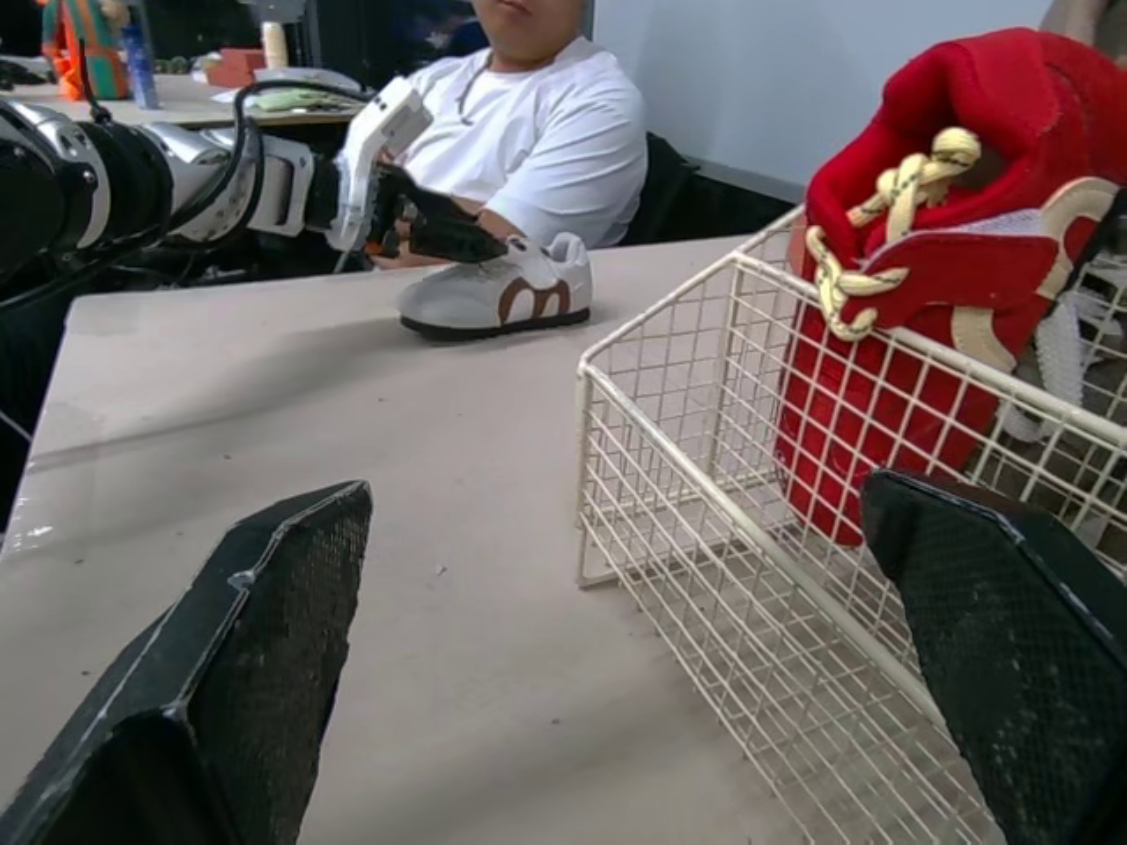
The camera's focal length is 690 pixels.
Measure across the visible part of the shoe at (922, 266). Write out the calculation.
Actual span ~ 15.1 cm
Edge pixels: (785, 488), (1064, 39)
Span in pixels = sqrt((1064 - 785)**2 + (488 - 39)**2) = 529 px
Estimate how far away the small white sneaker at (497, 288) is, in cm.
53.1
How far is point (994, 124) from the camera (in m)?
0.164
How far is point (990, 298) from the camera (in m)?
0.178
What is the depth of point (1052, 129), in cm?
16.2
